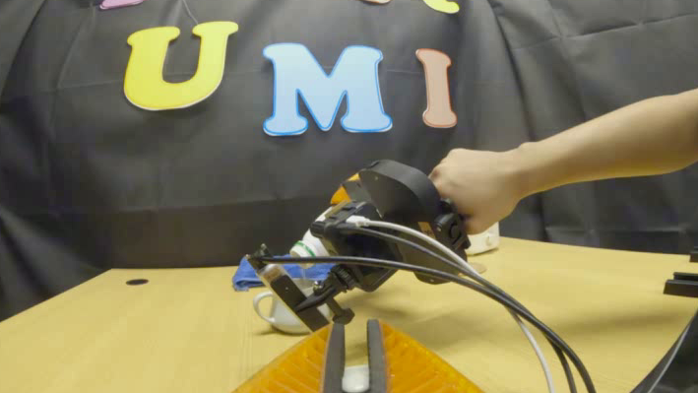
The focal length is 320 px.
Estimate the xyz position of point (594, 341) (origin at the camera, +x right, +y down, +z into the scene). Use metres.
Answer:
(0.304, 0.206, 0.260)

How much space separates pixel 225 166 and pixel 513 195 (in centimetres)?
74.2

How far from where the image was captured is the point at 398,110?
3.169 ft

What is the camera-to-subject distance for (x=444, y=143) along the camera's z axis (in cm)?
101.0

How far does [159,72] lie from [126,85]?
0.119 metres

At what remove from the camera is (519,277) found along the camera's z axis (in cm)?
55.4

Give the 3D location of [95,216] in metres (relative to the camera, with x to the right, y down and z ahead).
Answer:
(-0.746, 0.069, 0.705)

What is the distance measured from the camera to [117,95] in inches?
28.30

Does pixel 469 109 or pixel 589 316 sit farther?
pixel 469 109

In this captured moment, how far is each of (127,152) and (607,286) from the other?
1207 millimetres

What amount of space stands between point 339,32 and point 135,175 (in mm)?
824

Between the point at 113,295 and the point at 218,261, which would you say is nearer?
the point at 113,295

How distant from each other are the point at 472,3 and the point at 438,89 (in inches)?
23.82

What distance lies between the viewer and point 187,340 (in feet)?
1.215

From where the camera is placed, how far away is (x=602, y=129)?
227mm

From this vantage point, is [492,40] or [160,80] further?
[492,40]

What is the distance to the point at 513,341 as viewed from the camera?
1.054 ft

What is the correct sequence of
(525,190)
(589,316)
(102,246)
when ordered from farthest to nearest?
(102,246) → (589,316) → (525,190)

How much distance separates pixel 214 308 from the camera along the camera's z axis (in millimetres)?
503

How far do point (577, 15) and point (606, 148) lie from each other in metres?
1.075

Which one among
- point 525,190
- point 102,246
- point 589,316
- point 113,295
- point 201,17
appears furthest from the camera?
point 201,17

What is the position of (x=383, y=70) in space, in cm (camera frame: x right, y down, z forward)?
(11.4, -47.3, 96.0)

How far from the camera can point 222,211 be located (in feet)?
2.680
